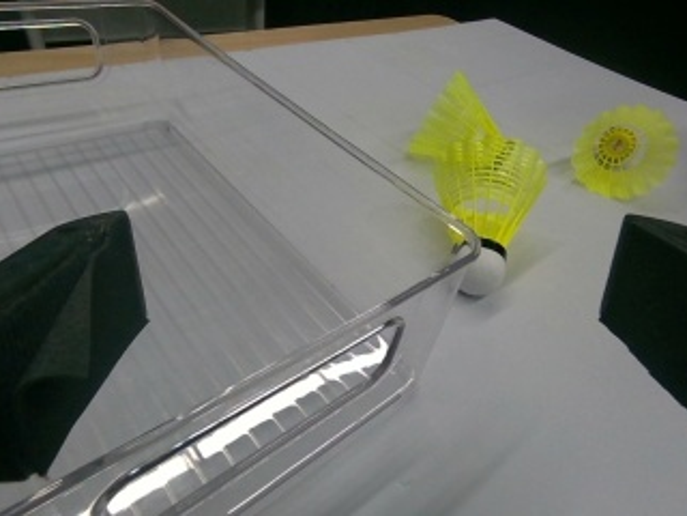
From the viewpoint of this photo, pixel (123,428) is 0.164 metres away.
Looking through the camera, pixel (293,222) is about 0.251 metres away.
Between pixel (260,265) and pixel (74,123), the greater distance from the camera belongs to pixel (74,123).
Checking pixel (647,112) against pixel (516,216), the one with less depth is pixel (516,216).
